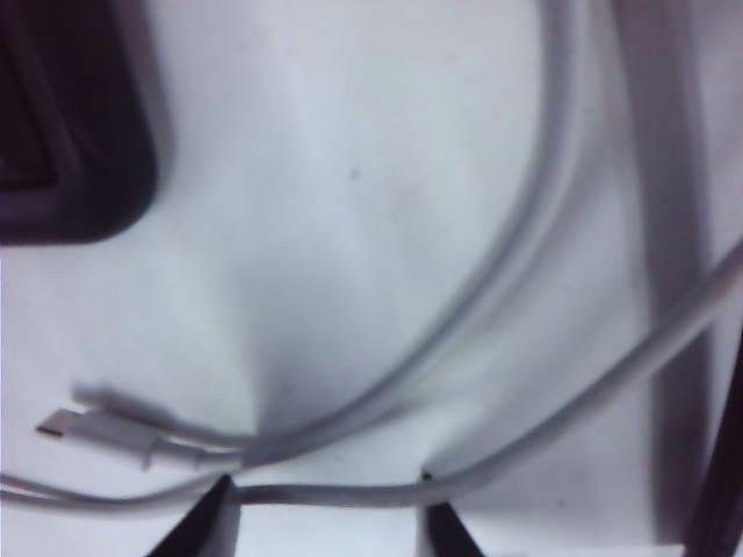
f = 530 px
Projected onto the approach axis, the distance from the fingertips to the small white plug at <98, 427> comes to 0.015 m.
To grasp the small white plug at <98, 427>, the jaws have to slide left.
